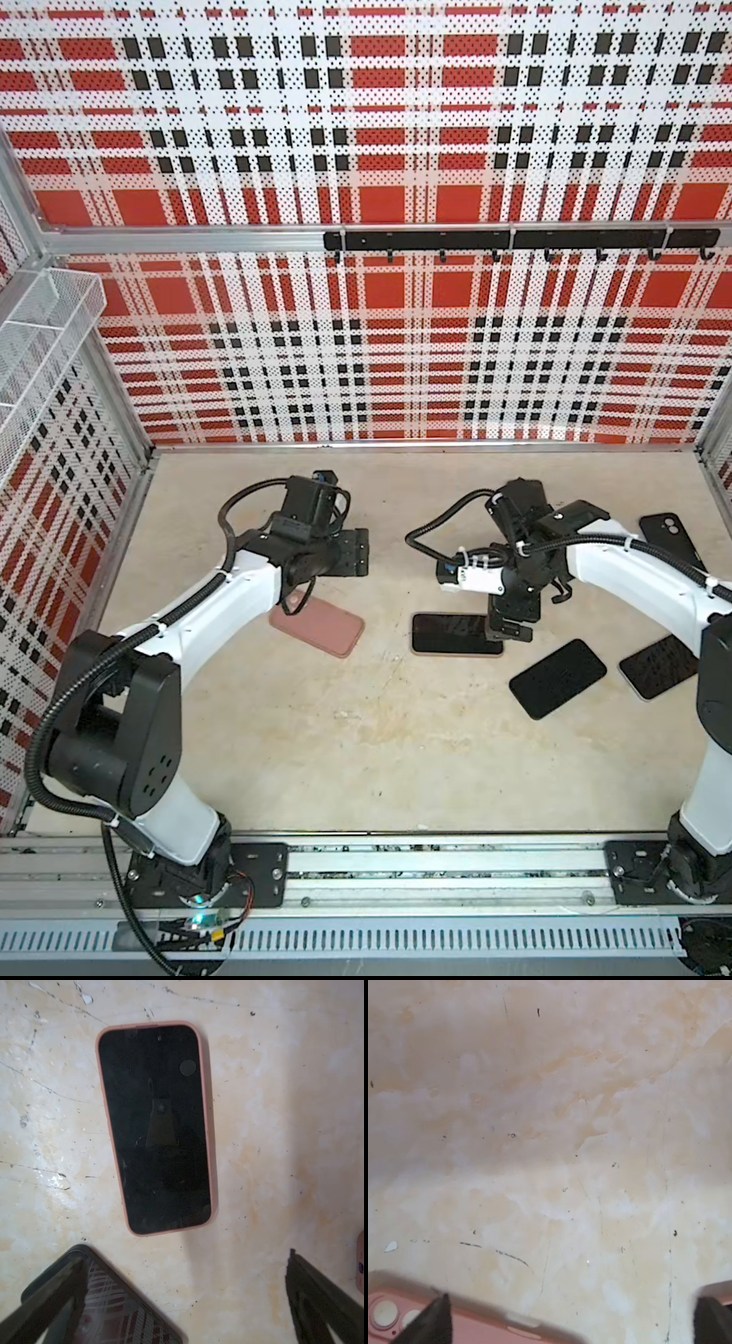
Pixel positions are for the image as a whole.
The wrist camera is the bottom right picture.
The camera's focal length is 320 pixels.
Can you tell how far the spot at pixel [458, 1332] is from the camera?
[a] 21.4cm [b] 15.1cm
a
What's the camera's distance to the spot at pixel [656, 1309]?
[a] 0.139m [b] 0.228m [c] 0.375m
b
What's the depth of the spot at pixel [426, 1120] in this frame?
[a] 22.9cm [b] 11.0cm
a
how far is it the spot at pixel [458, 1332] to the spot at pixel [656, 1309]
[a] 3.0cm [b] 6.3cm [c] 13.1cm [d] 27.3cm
c
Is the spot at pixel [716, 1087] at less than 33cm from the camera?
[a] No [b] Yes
b
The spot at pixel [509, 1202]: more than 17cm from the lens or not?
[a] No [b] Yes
b
